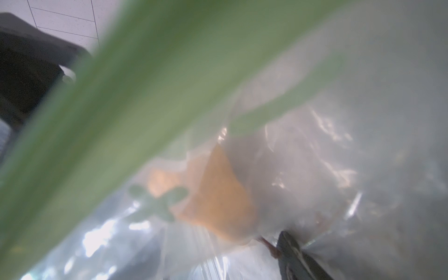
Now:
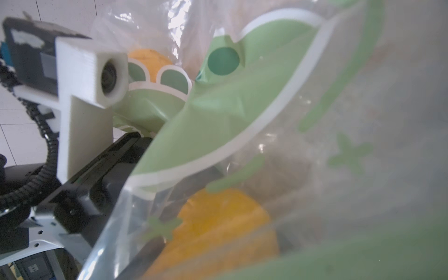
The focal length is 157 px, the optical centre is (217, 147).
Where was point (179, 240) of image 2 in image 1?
moved
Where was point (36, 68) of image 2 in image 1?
moved
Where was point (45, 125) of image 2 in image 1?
moved
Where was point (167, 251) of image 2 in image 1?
moved
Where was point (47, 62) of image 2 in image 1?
moved
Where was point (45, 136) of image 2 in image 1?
moved
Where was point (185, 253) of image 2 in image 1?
moved
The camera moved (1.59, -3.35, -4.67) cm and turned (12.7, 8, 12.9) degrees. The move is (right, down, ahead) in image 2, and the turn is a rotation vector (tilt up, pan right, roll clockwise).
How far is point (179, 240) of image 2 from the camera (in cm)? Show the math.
In image 1: it moved, so can't triangulate
Depth by eye ≈ 7.7 cm
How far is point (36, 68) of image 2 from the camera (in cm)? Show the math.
In image 1: it moved, so can't triangulate
Depth by eye ≈ 8.0 cm
